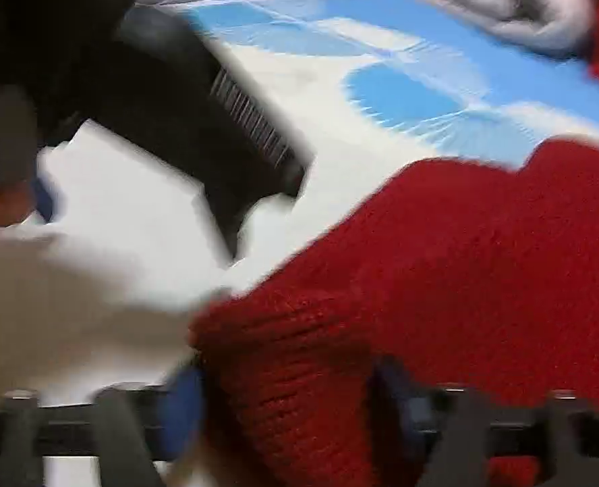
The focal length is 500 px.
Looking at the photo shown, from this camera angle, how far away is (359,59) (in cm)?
58.9

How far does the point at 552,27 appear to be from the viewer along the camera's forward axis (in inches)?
28.95

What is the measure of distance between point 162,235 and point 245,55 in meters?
0.330

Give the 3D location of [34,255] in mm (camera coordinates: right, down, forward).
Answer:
(-154, 7, 268)

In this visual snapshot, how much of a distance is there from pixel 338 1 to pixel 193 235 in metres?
0.692

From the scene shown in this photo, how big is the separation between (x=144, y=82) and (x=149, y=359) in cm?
12.6

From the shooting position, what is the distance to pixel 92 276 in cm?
26.2

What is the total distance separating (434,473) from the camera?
0.218ft

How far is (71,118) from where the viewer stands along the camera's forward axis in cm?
17.4

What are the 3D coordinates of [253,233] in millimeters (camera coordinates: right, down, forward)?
(-27, -6, 307)

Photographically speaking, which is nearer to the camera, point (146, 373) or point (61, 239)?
point (146, 373)

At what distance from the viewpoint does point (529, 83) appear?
25.28 inches

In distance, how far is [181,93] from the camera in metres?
0.164

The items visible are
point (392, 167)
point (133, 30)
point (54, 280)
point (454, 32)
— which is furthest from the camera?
point (454, 32)

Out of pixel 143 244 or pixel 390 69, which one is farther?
pixel 390 69

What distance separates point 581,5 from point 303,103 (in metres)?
0.626

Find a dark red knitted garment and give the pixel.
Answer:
[566, 279]

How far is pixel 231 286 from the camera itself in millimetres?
267
